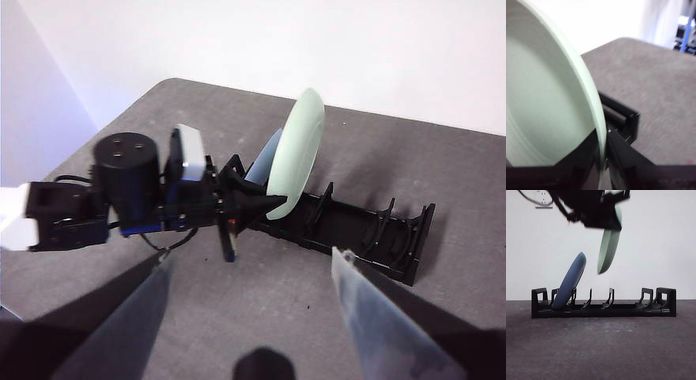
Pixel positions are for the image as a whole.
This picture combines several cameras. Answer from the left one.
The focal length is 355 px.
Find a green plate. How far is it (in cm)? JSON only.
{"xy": [296, 154], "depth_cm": 47.1}
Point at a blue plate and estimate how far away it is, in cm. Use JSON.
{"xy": [263, 162], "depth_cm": 61.9}
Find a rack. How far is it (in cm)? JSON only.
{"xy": [356, 230], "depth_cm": 66.3}
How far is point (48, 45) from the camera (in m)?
1.403
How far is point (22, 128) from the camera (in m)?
1.343
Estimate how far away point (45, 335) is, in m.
0.062
